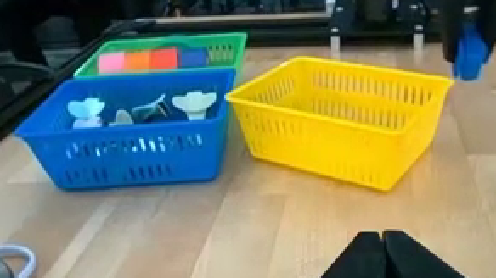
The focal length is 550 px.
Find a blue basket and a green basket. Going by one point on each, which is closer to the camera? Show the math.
Blue basket: at (163, 151), depth ≈ 40.9 cm
Green basket: at (225, 44), depth ≈ 58.7 cm
Depths: 40.9 < 58.7
Closer to the camera: blue basket
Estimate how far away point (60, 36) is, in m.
2.50
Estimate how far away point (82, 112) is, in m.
0.46
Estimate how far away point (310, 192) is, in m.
0.41
